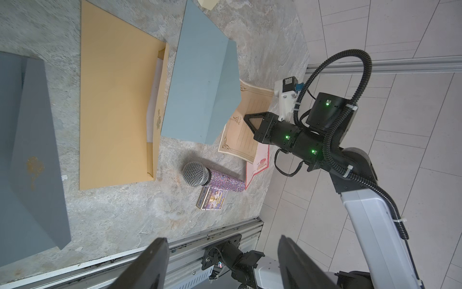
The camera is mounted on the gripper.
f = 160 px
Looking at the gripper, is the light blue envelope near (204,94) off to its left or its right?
left
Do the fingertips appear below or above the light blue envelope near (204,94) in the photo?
below
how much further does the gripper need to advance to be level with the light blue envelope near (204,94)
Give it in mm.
292 mm
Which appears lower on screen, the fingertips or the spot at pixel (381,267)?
the spot at pixel (381,267)
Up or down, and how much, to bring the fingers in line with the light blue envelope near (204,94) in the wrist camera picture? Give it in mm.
35 mm up
